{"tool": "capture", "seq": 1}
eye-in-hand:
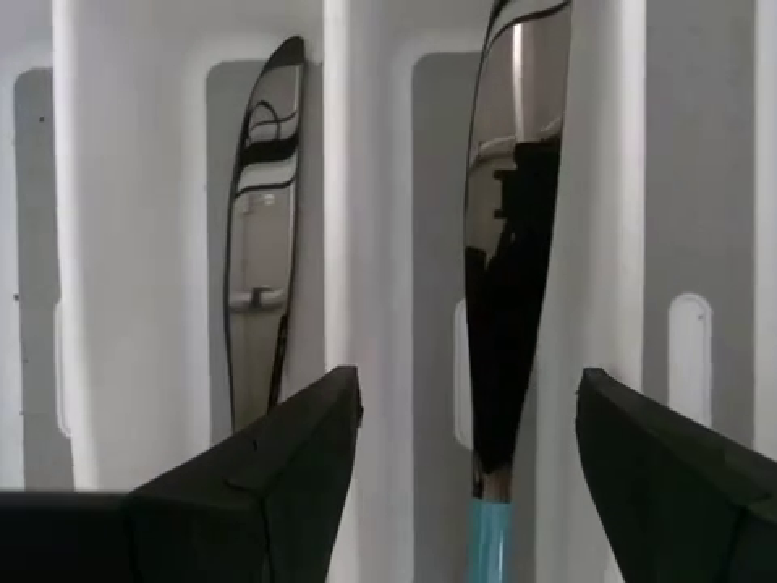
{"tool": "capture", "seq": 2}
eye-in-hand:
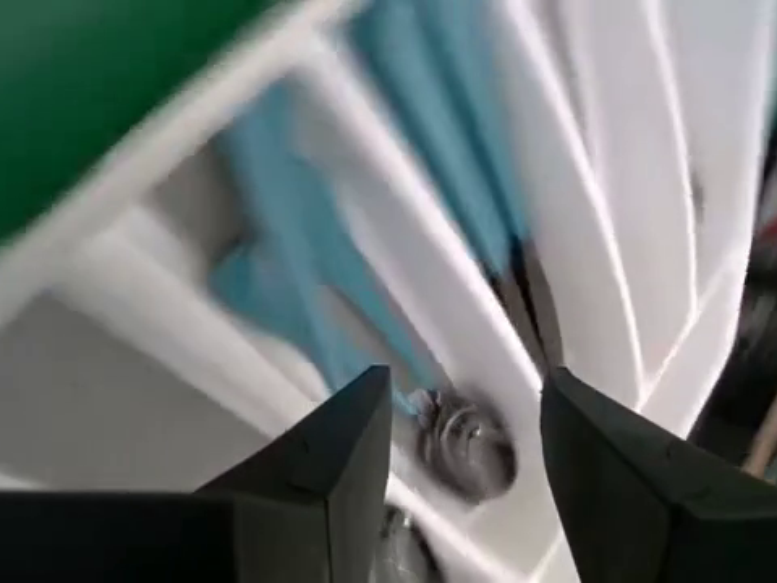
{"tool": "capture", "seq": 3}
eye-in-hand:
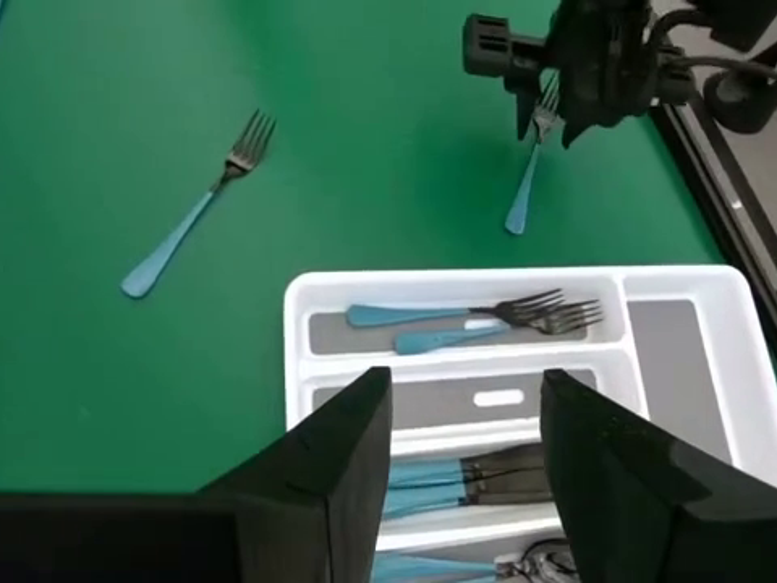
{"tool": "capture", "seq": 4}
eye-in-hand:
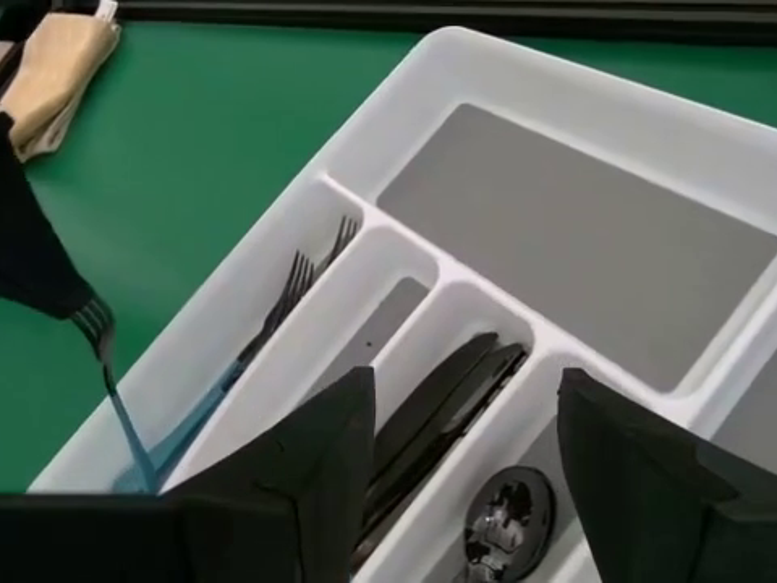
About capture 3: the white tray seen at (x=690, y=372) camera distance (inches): 18
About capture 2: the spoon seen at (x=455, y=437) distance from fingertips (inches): 4
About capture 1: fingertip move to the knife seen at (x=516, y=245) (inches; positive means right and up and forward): 0, 1, 1
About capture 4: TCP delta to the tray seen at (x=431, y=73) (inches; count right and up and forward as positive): 0, 3, 10
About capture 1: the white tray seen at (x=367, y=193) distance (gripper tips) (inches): 2
